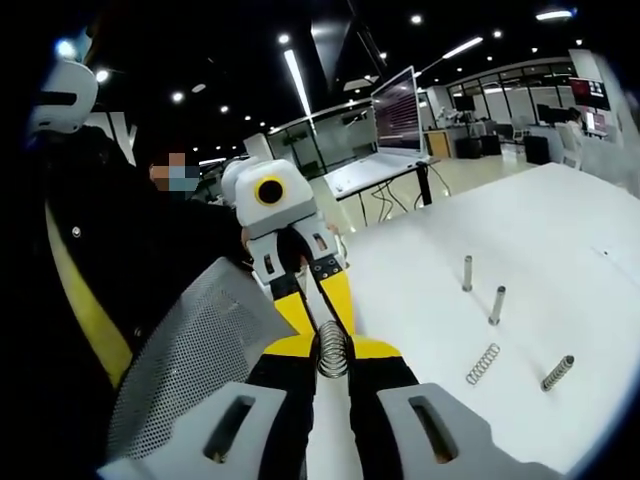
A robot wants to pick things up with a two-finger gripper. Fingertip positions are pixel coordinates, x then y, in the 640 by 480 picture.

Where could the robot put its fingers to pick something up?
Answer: [[457, 274], [478, 274]]

